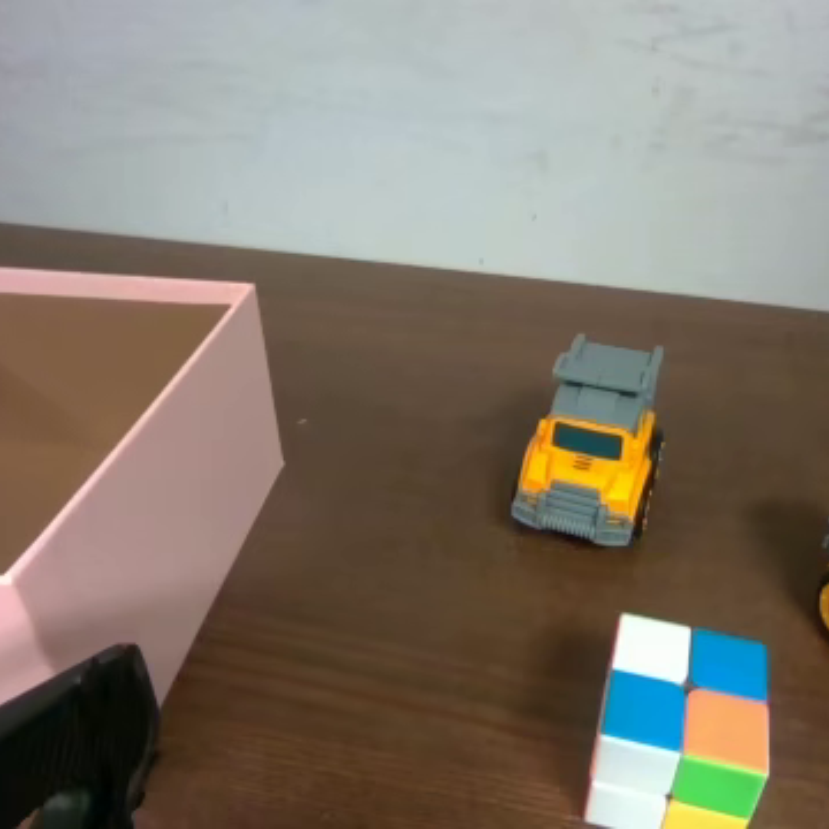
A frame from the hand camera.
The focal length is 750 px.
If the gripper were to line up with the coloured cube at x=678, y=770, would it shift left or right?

Looks like right.

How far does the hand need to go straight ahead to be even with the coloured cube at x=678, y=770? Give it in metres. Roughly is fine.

0.08 metres ahead.

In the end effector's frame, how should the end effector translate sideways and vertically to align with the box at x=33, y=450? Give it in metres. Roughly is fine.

The gripper should go 0.26 metres left and 0.11 metres down.

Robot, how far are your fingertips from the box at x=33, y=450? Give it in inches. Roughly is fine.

Approximately 15 inches.

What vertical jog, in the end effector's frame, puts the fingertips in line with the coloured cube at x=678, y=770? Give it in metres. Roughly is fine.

Go 0.12 metres down.

